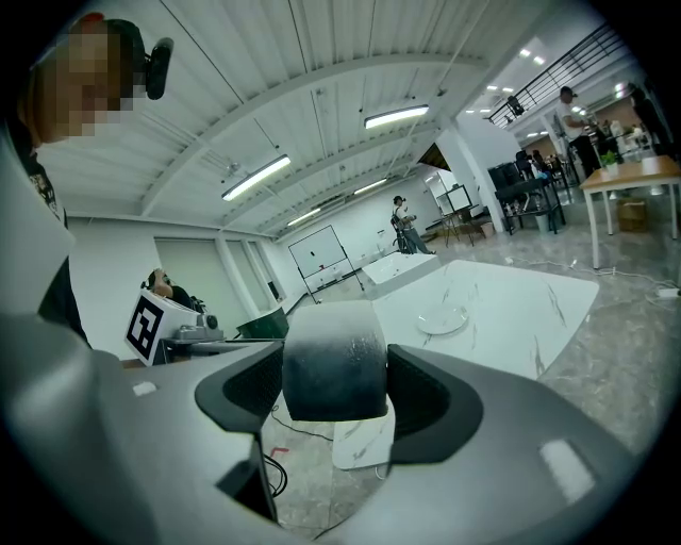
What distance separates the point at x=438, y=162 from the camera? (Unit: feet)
14.4ft

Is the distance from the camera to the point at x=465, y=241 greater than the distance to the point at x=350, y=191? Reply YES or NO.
NO

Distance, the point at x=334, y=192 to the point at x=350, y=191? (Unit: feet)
1.8ft

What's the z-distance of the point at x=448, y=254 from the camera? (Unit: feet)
10.4ft

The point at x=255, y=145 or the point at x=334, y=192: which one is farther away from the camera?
the point at x=334, y=192

